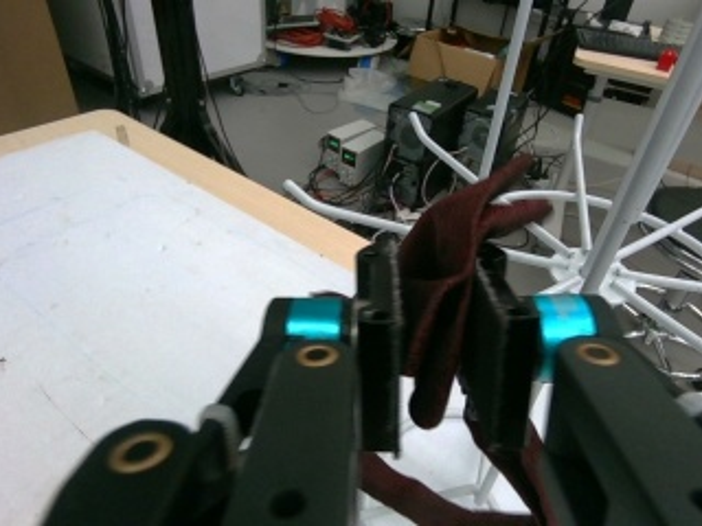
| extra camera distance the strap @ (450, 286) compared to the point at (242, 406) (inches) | 1 |
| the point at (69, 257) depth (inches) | 18 |
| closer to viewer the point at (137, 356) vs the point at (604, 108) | point at (137, 356) |
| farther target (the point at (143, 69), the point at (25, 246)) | point at (143, 69) |
